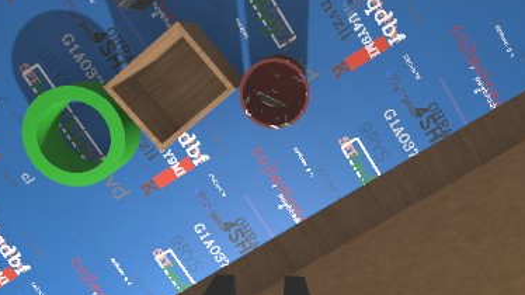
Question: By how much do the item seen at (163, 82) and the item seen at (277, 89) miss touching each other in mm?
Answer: 6

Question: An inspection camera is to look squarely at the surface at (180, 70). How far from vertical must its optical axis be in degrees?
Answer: 0

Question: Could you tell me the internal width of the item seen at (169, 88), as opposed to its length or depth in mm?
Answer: 70

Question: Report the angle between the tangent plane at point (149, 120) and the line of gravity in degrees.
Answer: 1

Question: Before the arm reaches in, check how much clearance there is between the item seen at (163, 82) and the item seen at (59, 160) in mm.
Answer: 18

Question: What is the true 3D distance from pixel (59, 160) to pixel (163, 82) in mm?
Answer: 137

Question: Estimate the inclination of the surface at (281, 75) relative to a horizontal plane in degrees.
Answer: 0

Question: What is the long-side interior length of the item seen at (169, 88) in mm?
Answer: 84

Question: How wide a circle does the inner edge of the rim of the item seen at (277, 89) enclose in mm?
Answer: 56

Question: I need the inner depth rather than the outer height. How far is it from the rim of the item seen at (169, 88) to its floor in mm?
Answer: 72

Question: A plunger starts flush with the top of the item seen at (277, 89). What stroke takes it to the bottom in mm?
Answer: 97

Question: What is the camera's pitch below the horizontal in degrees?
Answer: 76

